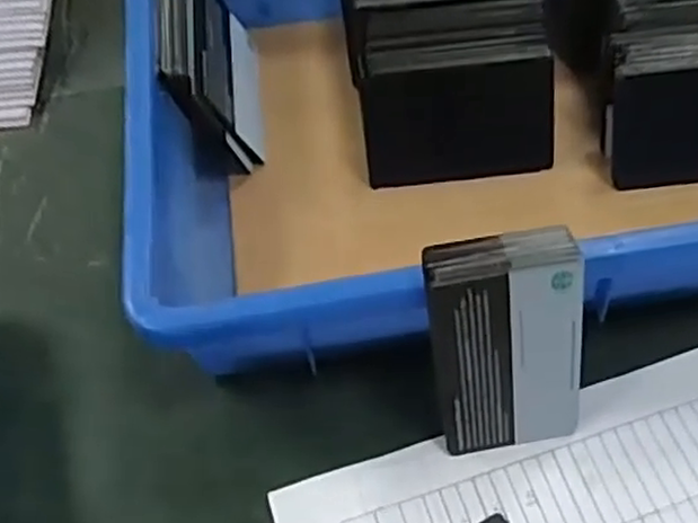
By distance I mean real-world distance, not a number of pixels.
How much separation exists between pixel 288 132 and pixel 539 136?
0.13 m

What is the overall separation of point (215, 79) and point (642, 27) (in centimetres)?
20.1

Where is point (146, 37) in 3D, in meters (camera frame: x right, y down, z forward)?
(-0.089, -0.098, 0.387)

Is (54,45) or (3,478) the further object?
(54,45)

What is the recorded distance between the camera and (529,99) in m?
0.38

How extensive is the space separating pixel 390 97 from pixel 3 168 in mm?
201

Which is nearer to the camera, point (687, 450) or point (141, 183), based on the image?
point (687, 450)

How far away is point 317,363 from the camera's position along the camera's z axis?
1.082ft

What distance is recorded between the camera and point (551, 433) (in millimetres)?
309

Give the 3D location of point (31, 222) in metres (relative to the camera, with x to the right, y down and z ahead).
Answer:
(-0.152, -0.016, 0.410)

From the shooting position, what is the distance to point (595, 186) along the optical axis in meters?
0.38

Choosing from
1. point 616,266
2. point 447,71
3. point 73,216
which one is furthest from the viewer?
point 73,216

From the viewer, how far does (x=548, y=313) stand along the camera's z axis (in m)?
0.28

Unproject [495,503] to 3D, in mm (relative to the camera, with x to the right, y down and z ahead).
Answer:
(58, 95, 298)

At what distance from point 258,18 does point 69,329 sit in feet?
0.65

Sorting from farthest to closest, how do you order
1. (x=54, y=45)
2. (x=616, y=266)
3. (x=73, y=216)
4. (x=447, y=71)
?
1. (x=54, y=45)
2. (x=73, y=216)
3. (x=447, y=71)
4. (x=616, y=266)

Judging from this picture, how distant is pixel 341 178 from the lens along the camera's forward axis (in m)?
0.40

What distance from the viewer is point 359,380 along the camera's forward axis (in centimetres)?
32.9

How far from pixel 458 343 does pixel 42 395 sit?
186 mm

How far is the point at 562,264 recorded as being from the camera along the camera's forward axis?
10.60 inches

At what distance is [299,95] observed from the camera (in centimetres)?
43.5

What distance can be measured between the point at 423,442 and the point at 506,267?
0.295 ft

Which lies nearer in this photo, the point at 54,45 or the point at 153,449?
the point at 153,449
